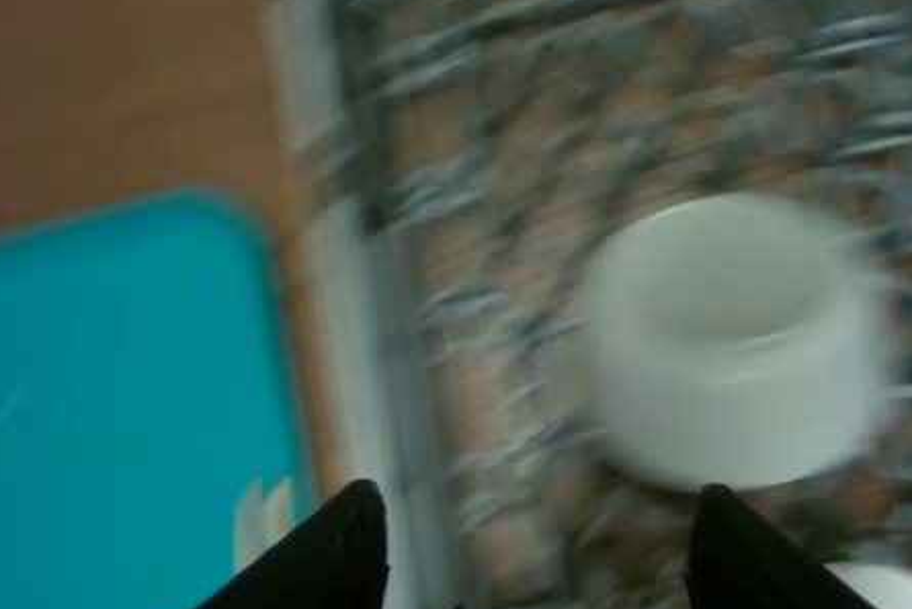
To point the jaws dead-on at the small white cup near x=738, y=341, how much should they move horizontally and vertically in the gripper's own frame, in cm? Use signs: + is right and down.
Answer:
(6.2, 3.2)
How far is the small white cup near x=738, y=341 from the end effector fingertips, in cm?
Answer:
12.6
